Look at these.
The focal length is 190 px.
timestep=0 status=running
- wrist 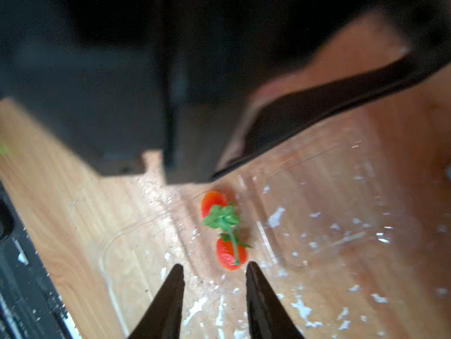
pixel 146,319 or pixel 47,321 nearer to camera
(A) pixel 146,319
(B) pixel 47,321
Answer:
(A)
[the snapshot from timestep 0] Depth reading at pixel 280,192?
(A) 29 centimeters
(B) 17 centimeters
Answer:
(B)
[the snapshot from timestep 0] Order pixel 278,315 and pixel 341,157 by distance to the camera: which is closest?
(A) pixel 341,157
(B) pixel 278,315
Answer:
(B)
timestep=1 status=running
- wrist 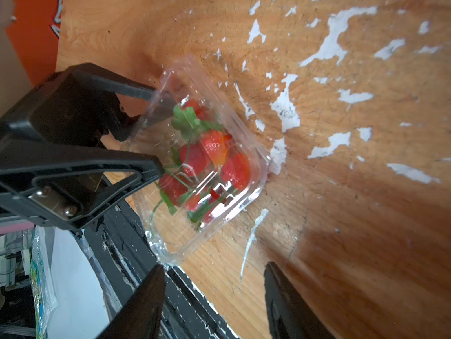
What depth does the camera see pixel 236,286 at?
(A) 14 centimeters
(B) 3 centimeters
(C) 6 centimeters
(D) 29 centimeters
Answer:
(A)
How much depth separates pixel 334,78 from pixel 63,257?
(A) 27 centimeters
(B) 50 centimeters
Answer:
(A)
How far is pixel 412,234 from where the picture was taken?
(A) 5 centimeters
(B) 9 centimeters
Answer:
(B)
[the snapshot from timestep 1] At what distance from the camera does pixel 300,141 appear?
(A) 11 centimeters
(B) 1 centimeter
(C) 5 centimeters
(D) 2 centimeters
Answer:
(A)
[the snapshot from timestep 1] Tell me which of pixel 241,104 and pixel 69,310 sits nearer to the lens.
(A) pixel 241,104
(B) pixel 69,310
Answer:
(A)
